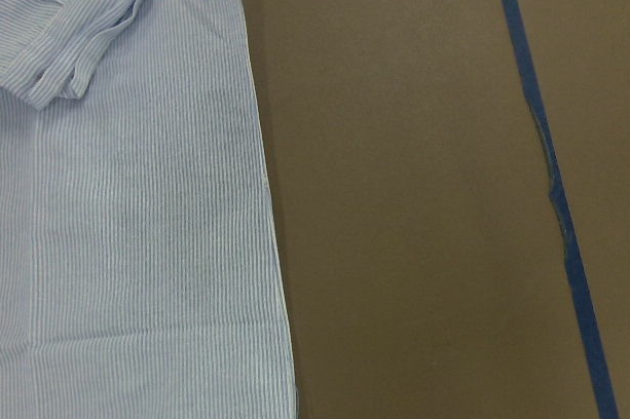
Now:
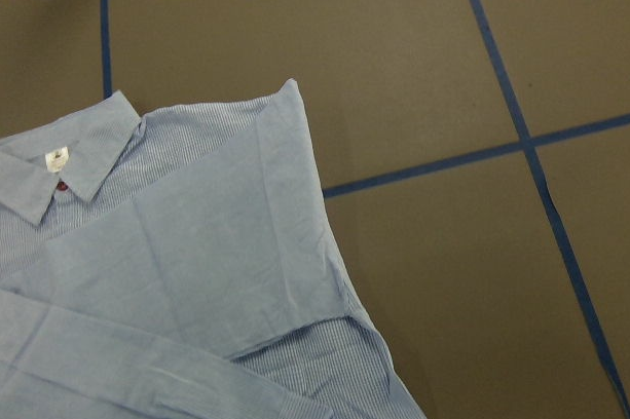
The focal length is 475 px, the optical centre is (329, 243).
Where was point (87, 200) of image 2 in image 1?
out of view
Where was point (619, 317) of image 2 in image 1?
[555, 48]
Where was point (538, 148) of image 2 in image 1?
out of view
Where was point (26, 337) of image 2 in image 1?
out of view
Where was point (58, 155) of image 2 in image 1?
out of view
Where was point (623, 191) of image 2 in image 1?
out of view
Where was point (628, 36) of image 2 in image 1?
out of view
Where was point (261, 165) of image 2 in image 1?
out of view
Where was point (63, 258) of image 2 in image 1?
out of view
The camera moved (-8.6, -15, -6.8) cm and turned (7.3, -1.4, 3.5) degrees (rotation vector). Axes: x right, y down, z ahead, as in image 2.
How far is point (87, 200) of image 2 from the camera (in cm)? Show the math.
Same point in image 1: out of view, so can't triangulate
Depth by eye ~ 47.4 cm
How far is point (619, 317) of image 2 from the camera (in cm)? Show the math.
Same point in image 1: (555, 48)
Lens distortion: small
Without the rotation = (555, 48) rotated by (-7.3, 1.4, -3.5) degrees = (549, 101)
Shift in y = 101 - 317 = -216 px
Pixels from centre = 101 - 243 = -142 px
Depth = (focal length * move down - pixels from centre * move ahead) / shift = (475 * (-15) - (-142) * (-6.8)) / (-216) = (-7125 - 965.6) / (-216) = -8090.6 / (-216) = 37.5 cm
